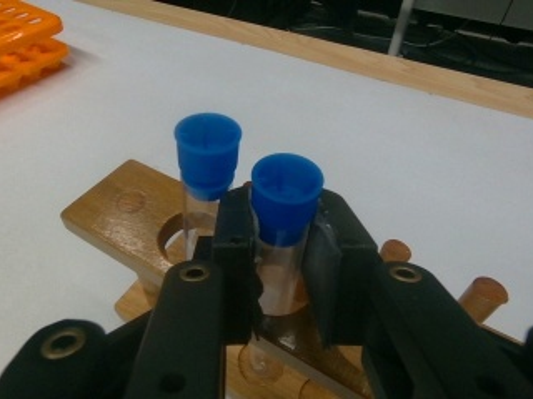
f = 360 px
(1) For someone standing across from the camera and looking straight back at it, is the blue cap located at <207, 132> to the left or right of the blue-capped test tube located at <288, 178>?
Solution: Right
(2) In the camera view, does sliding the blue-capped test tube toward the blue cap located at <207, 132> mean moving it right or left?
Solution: Left
